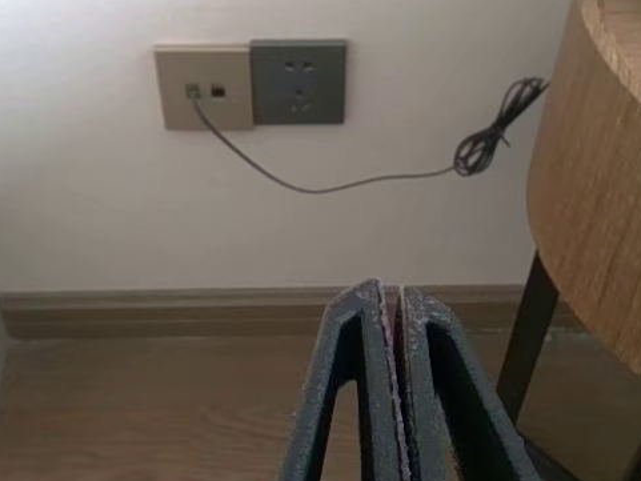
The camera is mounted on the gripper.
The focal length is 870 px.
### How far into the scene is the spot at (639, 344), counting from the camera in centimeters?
In camera coordinates, the spot at (639, 344) has a depth of 49.4 cm.

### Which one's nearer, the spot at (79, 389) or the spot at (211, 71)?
When the spot at (79, 389) and the spot at (211, 71) are compared by distance to the camera, the closer is the spot at (211, 71).

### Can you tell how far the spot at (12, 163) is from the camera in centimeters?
From the lens, the spot at (12, 163) is about 88.8 cm away.

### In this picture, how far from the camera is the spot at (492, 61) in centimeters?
Along the camera's viewing axis, the spot at (492, 61) is 82.4 cm out.

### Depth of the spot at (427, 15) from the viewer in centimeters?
The camera sees the spot at (427, 15) at a depth of 78.4 cm.

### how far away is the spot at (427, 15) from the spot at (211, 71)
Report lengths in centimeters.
distance from the spot at (211, 71) to the spot at (427, 15) is roughly 19.9 cm

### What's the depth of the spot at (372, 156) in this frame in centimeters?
The spot at (372, 156) sits 89.9 cm from the camera.

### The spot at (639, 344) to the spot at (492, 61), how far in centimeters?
The vector from the spot at (639, 344) to the spot at (492, 61) has a length of 39.8 cm.

